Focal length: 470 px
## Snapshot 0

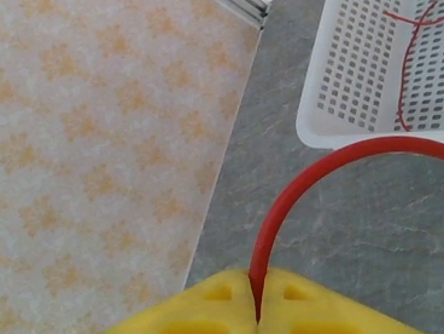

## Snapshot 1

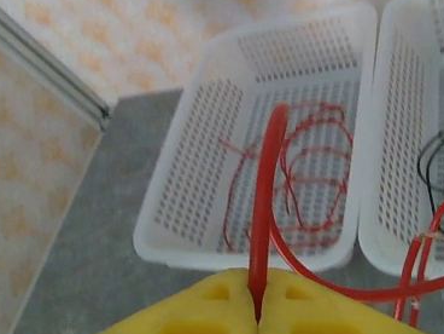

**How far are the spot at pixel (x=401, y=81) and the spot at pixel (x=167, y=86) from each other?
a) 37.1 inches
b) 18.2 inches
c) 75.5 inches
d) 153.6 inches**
b)

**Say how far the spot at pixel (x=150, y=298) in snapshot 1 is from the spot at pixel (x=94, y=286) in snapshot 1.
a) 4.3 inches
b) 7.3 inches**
a)

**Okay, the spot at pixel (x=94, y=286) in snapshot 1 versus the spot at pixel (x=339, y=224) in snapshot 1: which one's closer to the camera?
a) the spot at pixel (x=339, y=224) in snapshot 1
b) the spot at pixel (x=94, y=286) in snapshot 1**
a)

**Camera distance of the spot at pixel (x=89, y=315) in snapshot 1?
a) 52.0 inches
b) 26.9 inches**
b)

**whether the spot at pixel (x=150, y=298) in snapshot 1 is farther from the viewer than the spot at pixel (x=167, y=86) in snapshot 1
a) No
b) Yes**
a)

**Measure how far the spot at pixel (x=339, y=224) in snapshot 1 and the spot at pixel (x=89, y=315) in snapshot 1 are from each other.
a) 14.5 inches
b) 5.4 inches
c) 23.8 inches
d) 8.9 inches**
a)

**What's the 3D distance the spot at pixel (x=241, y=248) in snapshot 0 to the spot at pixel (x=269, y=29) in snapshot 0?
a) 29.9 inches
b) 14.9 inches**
b)

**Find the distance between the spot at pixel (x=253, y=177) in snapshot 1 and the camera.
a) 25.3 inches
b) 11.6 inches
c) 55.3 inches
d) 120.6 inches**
a)

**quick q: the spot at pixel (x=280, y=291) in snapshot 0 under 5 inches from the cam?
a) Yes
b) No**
a)

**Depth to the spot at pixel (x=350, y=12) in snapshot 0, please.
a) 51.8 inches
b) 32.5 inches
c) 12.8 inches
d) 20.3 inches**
d)

